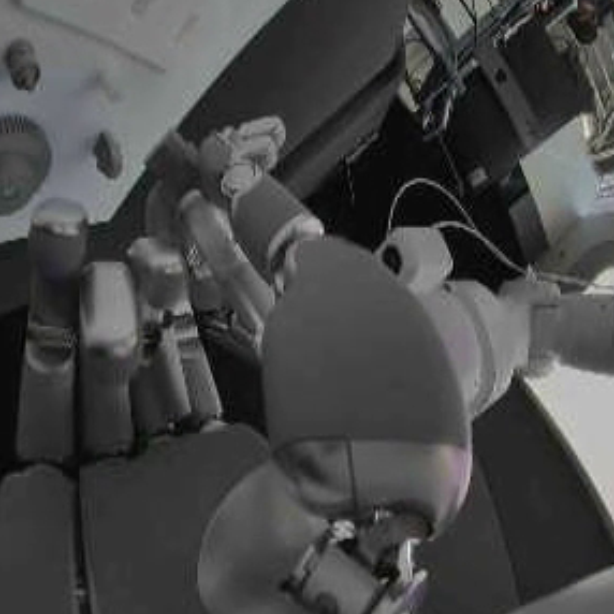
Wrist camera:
| the small peg at (26, 67) depth from viewpoint | 60 mm |
| camera range to the surface at (179, 20) | 116 mm |
| the surface at (260, 76) camera range | 250 mm |
| farther object (the surface at (61, 63) | the surface at (424, 13)) | The surface at (424, 13) |
